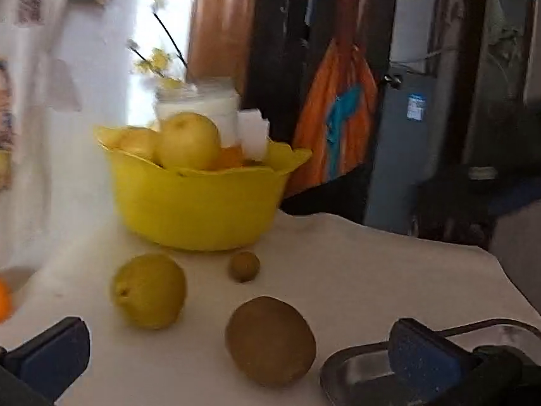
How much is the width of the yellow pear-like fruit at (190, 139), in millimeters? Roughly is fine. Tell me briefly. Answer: Roughly 51 millimeters.
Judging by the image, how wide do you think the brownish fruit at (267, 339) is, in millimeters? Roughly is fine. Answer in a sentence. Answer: It's about 51 millimeters across.
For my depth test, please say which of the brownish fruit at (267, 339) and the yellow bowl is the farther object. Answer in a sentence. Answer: The yellow bowl sits farther back.
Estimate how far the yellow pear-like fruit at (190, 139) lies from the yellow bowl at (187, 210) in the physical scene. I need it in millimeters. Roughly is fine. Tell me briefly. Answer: Roughly 70 millimeters in a straight line.
